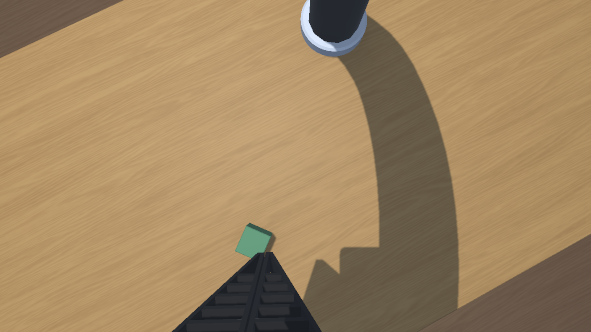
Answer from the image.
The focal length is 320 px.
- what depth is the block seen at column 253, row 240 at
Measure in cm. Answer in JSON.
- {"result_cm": 39.5}
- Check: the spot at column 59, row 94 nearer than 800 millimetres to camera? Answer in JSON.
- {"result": true}
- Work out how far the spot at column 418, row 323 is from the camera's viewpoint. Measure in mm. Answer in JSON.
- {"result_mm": 421}
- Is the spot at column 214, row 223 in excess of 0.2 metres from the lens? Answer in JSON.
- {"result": true}
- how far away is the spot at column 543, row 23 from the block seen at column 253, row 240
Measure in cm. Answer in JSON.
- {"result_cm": 50.2}
